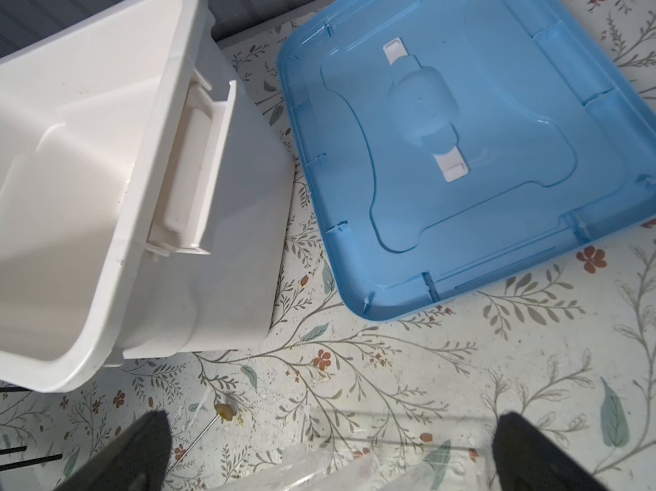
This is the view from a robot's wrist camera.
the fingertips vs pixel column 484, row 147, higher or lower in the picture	Lower.
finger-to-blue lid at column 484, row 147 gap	0.249 metres.
